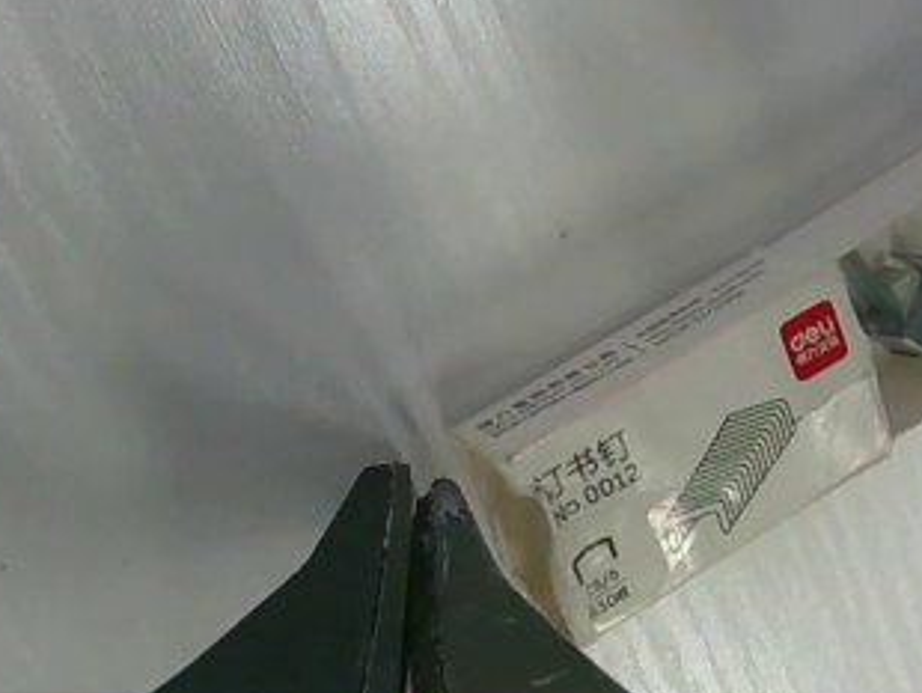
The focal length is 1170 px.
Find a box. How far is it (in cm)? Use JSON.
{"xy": [676, 438], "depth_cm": 14.1}
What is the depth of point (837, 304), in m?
0.145
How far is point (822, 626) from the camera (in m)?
0.185
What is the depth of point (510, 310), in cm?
15.0
